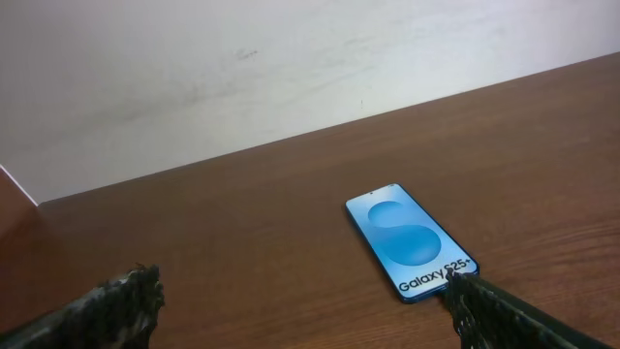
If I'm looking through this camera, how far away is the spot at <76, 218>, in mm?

Around 547 millimeters

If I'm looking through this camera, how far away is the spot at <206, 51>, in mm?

Around 533 millimeters

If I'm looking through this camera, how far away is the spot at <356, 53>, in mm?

Around 557 millimeters

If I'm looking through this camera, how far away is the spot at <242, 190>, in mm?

Around 494 millimeters

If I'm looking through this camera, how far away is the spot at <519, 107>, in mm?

Around 507 millimeters

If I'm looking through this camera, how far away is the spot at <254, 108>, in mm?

Around 589 millimeters

